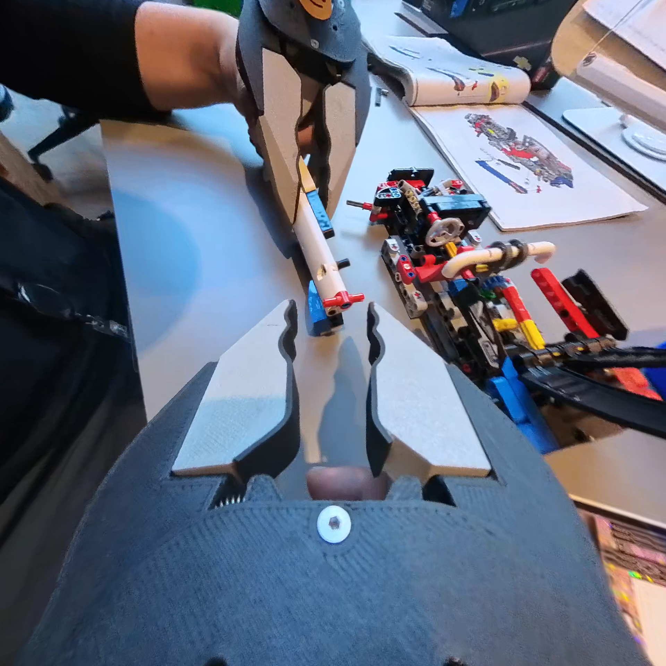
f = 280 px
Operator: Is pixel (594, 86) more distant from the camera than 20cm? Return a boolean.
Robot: True
